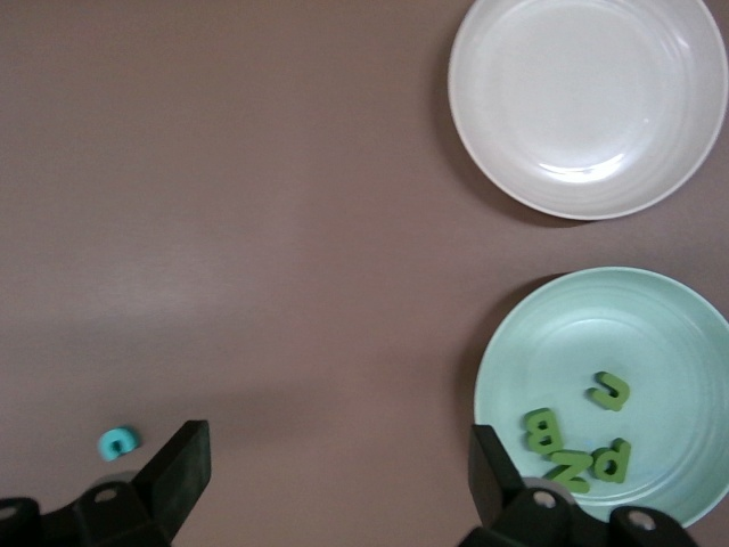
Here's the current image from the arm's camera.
[INFO] the green letters @ (575,450) depth (inches): 13.0
[INFO] the green plate @ (672,331) camera range (inches): 12.8
[INFO] the spot at pixel (493,417) depth value (inches): 12.9
[INFO] spatial distance the spot at pixel (335,267) to the green plate @ (672,331) (inches): 10.1
[INFO] estimated 3D distance, the spot at pixel (581,400) to the green letters @ (575,450) (inches): 1.5
